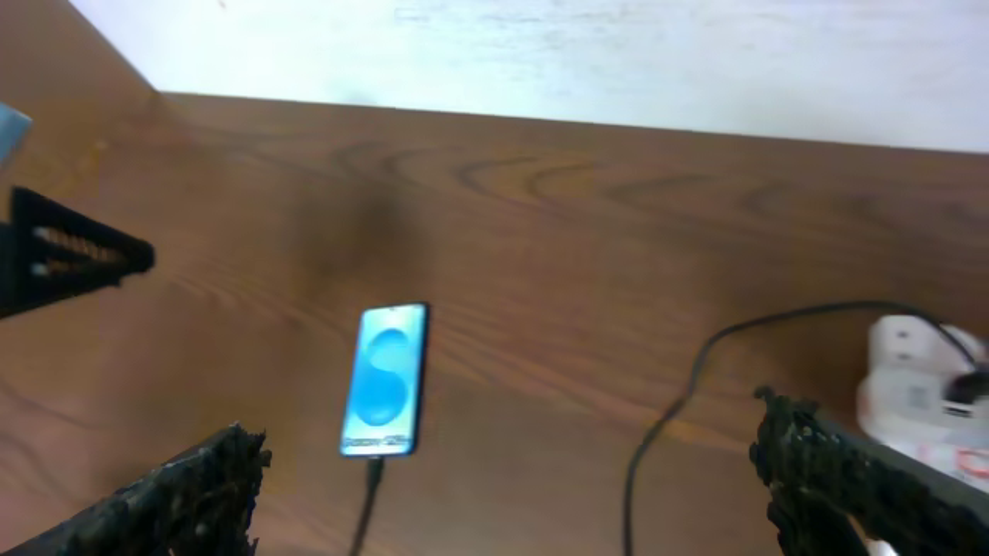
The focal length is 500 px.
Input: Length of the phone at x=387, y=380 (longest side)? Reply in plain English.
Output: The physical length of the phone at x=387, y=380 comes to roughly 15.4 centimeters.
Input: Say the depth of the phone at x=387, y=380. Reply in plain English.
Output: Looking through the camera, the phone at x=387, y=380 is about 49.9 centimeters away.
